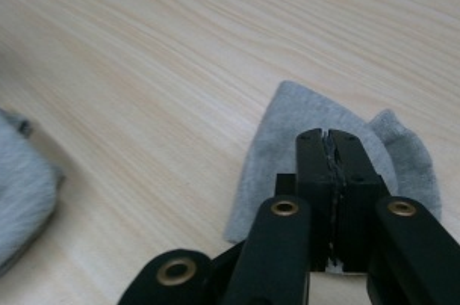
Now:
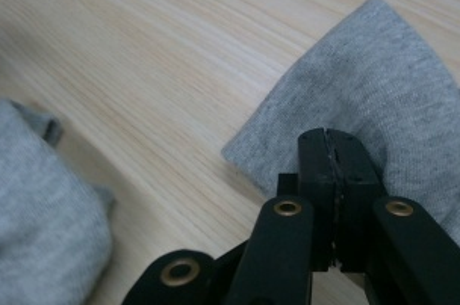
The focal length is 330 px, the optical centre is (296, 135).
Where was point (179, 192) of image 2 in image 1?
[111, 172]
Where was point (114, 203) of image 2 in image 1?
[63, 177]
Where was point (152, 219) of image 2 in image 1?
[89, 189]
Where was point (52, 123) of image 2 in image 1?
[25, 123]
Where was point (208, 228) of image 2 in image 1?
[128, 195]
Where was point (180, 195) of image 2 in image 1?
[112, 174]
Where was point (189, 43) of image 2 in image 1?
[135, 70]
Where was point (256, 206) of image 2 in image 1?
[164, 181]
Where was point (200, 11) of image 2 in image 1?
[146, 48]
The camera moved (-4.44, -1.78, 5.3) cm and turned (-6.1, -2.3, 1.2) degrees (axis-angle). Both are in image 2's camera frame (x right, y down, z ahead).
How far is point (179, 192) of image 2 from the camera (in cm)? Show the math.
Match in image 1: (111, 172)
Lens distortion: small
Without the rotation = (111, 172) rotated by (6.1, 2.3, -1.2) degrees = (130, 140)
Parallax in y = 140 - 192 = -52 px
Pixels from centre = 140 - 135 = 5 px
Depth = (focal length * move down - pixels from centre * move ahead) / parallax = (330 * (-1.78) - 5 * 5.3) / (-52) = (-587.4 - 26.5) / (-52) = -613.9 / (-52) = 11.8 cm
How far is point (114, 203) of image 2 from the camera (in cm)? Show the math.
Match in image 1: (63, 177)
Lens distortion: small
Without the rotation = (63, 177) rotated by (6.1, 2.3, -1.2) degrees = (85, 146)
Parallax in y = 146 - 203 = -57 px
Pixels from centre = 146 - 135 = 11 px
Depth = (focal length * move down - pixels from centre * move ahead) / parallax = (330 * (-1.78) - 11 * 5.3) / (-57) = (-587.4 - 58.3) / (-57) = -645.7 / (-57) = 11.3 cm
